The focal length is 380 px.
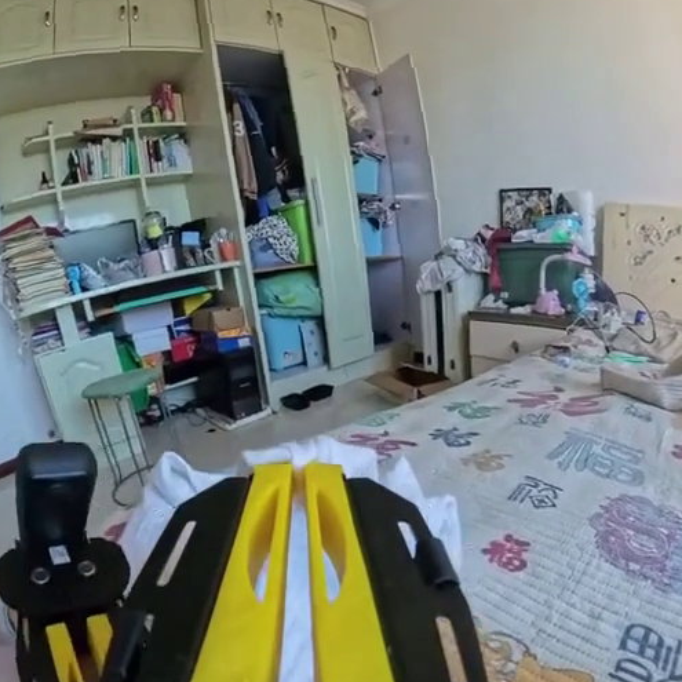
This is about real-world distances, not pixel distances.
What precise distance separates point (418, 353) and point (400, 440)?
110.54 inches

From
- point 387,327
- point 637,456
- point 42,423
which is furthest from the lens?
point 387,327

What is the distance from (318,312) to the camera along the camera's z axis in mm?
2959

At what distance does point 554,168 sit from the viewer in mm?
2327

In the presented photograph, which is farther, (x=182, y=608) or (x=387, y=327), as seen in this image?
(x=387, y=327)

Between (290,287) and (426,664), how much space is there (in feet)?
9.36

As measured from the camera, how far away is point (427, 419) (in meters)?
0.78

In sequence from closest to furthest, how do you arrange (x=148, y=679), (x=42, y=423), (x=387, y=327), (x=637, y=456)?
(x=148, y=679)
(x=637, y=456)
(x=42, y=423)
(x=387, y=327)

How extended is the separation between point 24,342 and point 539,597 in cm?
284.6

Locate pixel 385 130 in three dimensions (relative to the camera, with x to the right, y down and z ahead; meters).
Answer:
(0.408, -1.873, 3.301)

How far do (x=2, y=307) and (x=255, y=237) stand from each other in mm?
1833

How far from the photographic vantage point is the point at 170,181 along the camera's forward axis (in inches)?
110.17

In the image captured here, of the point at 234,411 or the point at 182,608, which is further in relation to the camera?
the point at 234,411

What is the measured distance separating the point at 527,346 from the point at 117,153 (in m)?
2.93

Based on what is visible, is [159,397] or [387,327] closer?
[159,397]

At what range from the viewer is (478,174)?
9.056 feet

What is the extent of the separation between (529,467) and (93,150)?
3114 millimetres

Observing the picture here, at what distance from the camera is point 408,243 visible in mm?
3381

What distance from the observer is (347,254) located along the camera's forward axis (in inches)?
119.91

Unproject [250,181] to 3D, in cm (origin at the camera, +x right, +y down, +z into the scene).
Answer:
(-58.2, -112.2, 260.2)

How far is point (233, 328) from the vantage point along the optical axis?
253.7 centimetres

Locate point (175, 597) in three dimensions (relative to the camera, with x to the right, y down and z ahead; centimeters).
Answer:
(-3.3, 4.8, 5.9)

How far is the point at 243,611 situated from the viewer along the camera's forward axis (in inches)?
2.31
